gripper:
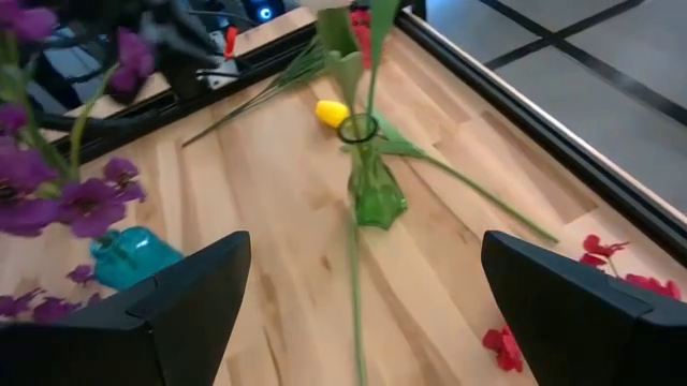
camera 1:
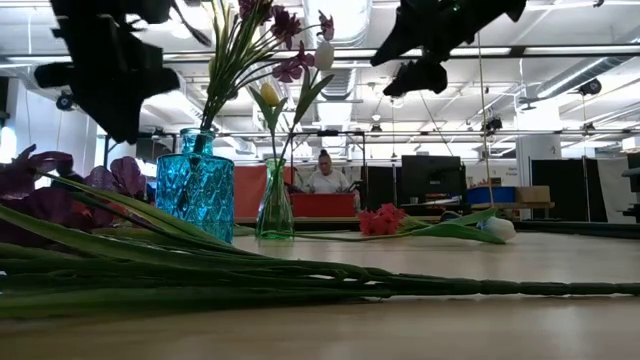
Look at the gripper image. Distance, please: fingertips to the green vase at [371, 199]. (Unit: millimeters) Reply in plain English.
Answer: approx 246 mm
